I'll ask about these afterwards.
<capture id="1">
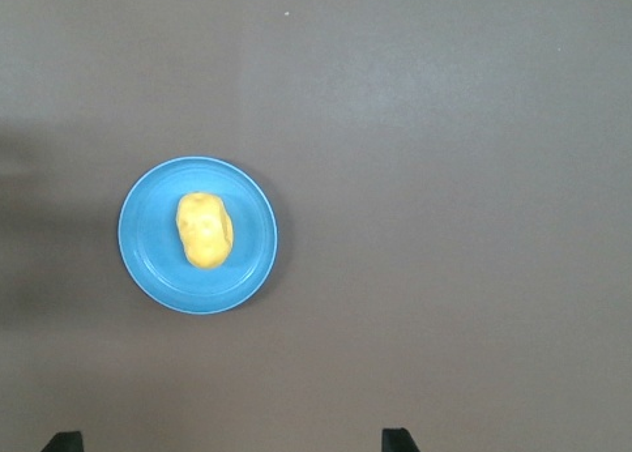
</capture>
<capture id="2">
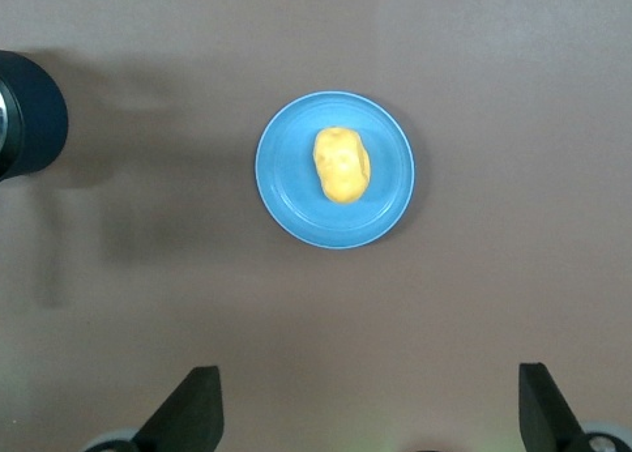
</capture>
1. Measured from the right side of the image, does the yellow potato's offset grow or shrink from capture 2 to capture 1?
Grow
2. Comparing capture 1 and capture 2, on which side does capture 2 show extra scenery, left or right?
Left
